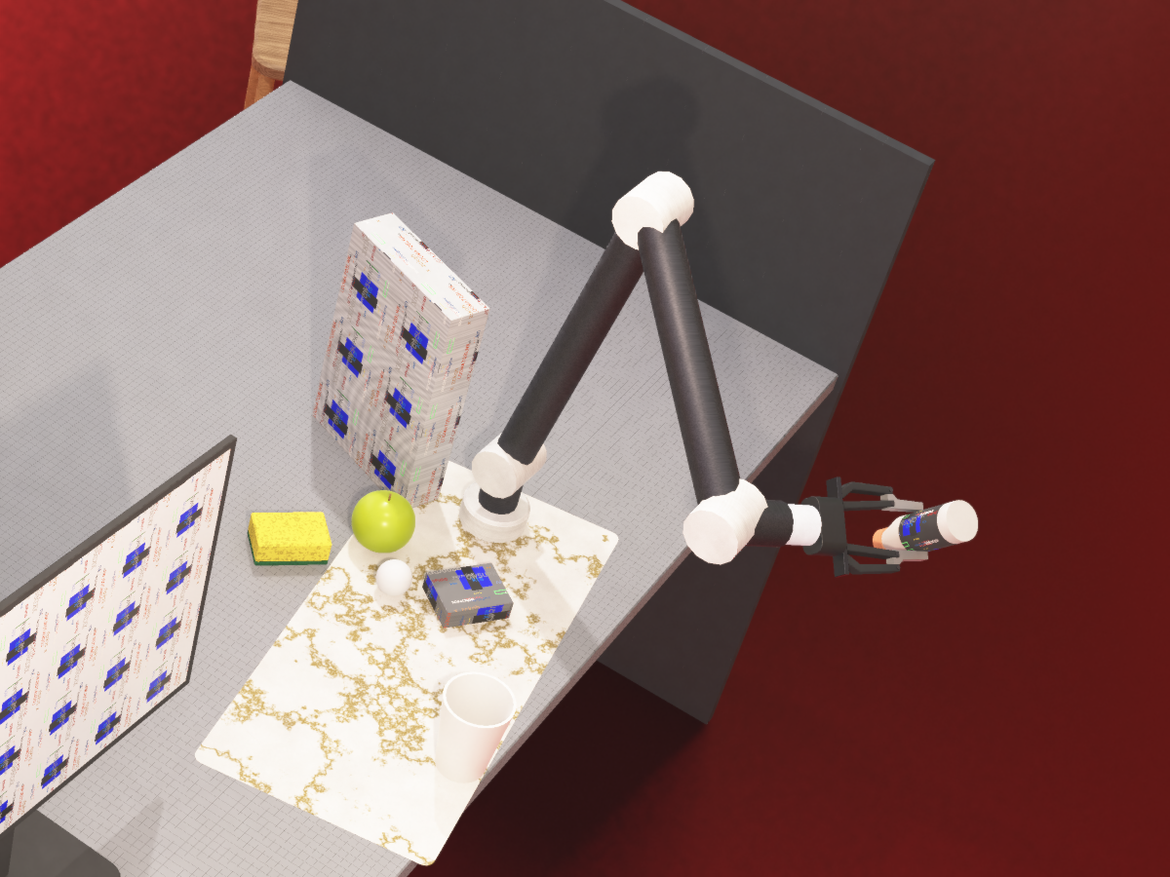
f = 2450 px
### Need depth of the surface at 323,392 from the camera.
Looks like 10.1 feet.

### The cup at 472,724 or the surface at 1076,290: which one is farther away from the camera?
the surface at 1076,290

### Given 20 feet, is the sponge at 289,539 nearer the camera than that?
yes

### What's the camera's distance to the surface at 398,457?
9.8 feet, roughly.

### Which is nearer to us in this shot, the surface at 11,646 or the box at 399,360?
The surface at 11,646 is closer.

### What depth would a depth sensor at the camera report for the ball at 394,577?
I'd estimate 9.4 feet.

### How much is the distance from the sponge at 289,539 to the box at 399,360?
Best guess: 0.8 feet.

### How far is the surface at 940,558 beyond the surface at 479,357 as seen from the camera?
That's about 3.5 feet.

